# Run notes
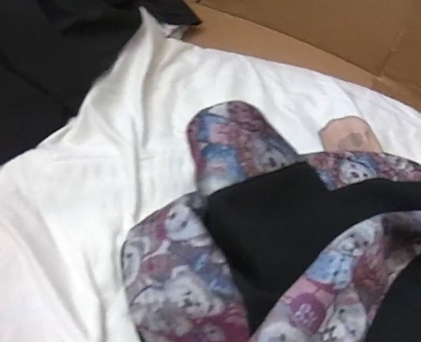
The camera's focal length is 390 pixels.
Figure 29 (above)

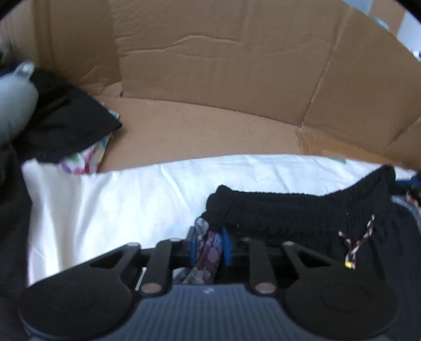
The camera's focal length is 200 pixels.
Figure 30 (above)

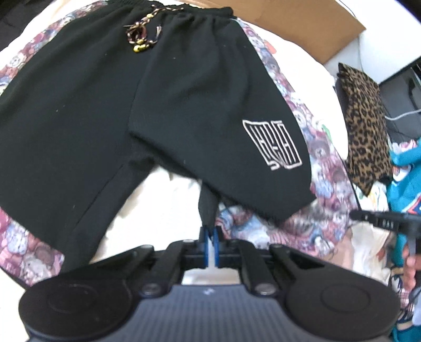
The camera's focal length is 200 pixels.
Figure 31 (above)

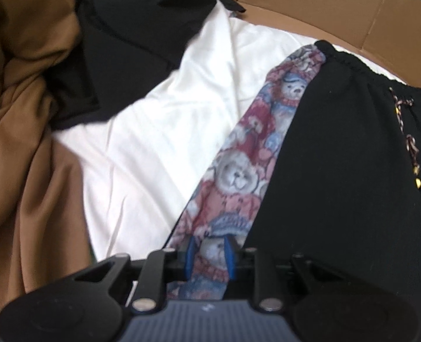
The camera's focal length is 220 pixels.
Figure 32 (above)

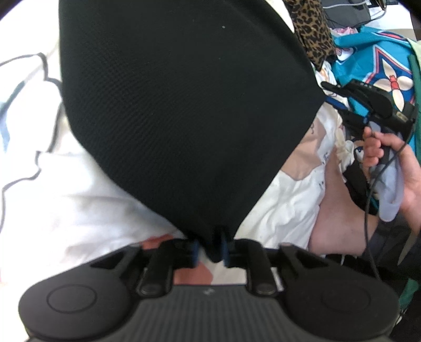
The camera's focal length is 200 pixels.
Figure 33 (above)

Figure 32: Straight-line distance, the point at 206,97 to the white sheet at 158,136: 0.058 m.
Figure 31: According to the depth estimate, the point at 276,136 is 0.258 m from the camera.
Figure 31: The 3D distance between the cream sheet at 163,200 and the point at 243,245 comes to 0.114 m.
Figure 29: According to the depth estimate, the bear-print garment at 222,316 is 0.206 m from the camera.
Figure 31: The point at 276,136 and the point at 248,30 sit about 0.246 m from each other.
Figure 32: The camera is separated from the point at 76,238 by 0.130 m.
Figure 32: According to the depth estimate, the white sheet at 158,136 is 0.176 m from the camera.
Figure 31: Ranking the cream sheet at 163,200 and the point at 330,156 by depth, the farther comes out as the point at 330,156.
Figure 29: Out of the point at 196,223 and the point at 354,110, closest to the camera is the point at 196,223.
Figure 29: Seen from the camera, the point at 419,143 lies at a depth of 0.390 m.
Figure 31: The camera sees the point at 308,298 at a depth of 0.049 m.
